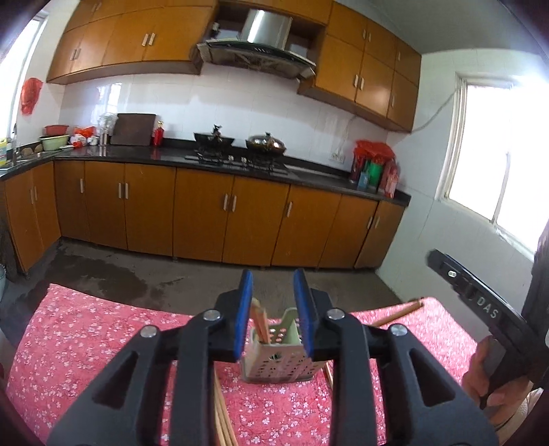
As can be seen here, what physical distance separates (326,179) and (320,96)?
0.728m

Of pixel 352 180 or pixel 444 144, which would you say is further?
pixel 352 180

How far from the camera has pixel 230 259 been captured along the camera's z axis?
1.526m

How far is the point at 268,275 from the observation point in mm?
1592

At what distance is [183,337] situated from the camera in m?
0.067

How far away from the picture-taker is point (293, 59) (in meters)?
1.116

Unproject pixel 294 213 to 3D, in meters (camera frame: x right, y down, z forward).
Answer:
(0.148, -0.073, 1.466)

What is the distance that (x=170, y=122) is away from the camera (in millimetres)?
1490

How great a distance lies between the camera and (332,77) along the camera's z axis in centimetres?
127.7

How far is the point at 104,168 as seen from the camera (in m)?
1.031

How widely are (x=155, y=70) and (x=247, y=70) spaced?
0.784 metres

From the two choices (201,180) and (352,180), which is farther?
(352,180)

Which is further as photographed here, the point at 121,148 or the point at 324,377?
the point at 121,148

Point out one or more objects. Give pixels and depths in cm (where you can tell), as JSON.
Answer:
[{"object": "pale perforated utensil holder", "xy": [275, 362], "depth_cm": 24.8}, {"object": "red flowered tablecloth", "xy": [86, 343]}]

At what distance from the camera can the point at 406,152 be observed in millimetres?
1673

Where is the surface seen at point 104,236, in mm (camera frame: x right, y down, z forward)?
(-1275, 94, 1219)

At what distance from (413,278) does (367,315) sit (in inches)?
55.21

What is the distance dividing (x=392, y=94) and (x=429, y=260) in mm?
1951
